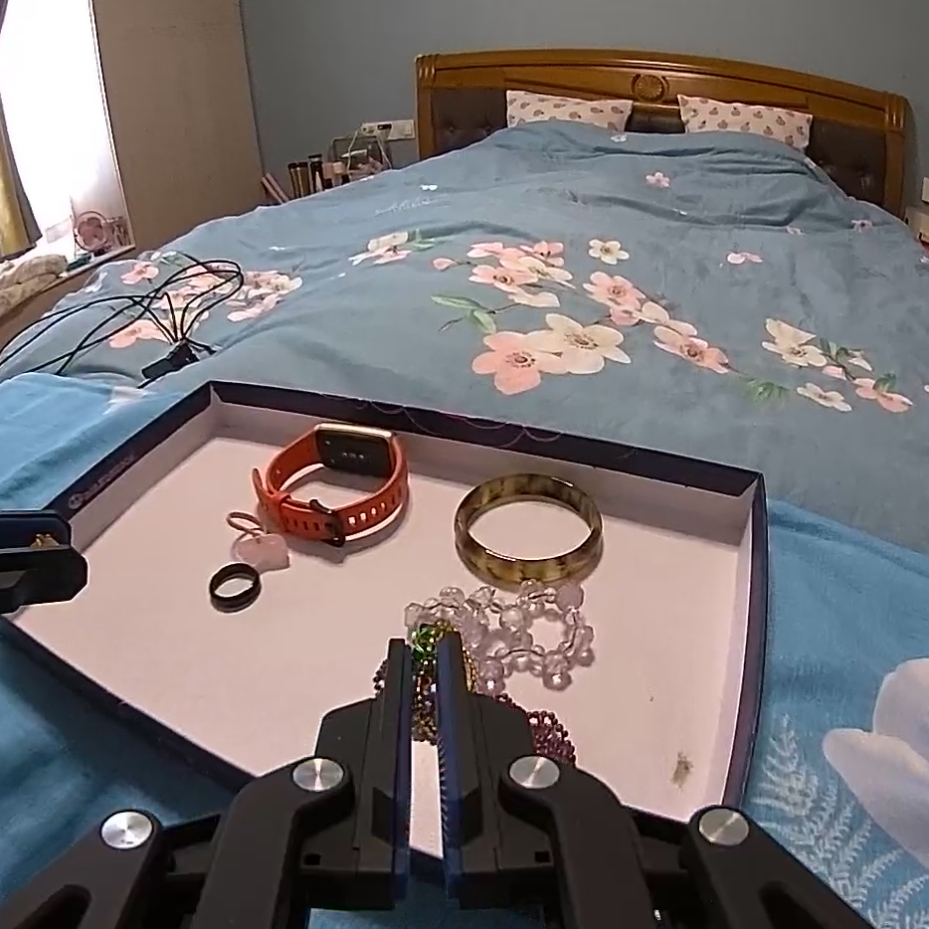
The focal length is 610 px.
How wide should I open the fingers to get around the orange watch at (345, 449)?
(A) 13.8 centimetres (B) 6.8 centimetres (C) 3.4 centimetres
(B) 6.8 centimetres

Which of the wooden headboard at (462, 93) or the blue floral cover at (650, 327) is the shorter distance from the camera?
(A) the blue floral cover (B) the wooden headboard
(A) the blue floral cover

